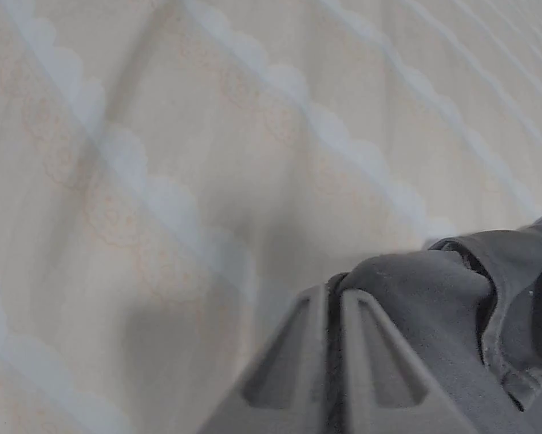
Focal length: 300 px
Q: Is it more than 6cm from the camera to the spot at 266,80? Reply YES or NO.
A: YES
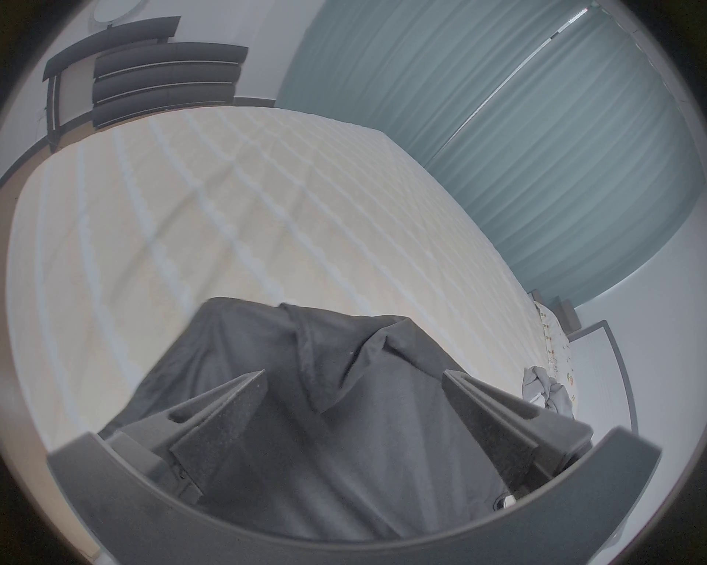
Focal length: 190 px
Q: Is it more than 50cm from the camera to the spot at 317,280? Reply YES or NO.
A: NO
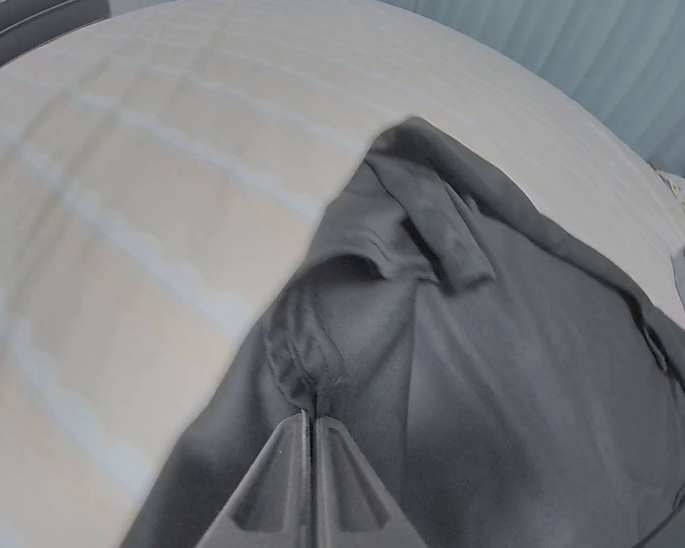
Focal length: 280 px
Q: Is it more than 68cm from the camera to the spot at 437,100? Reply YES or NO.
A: NO
